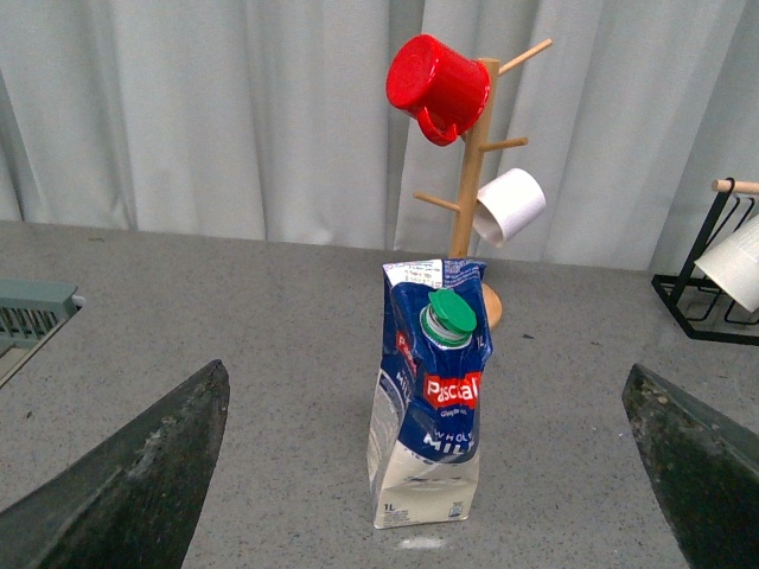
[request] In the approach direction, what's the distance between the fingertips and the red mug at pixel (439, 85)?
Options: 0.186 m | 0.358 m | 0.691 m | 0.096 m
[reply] 0.358 m
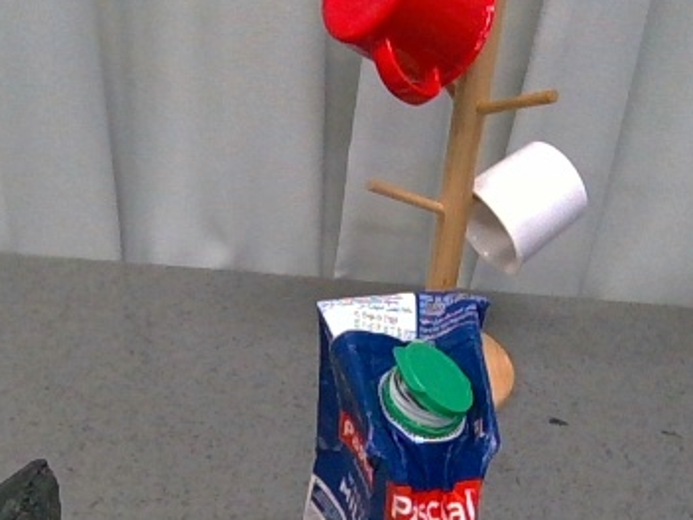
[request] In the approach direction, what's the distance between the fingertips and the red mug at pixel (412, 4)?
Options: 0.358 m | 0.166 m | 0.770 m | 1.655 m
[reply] 0.358 m
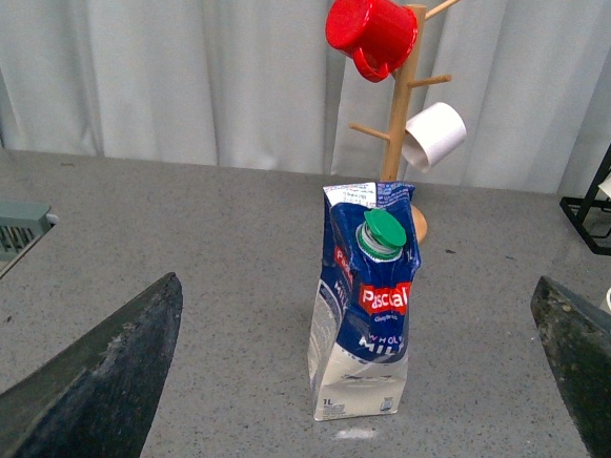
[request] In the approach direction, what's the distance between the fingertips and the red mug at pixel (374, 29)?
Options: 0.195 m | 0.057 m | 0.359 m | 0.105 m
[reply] 0.359 m
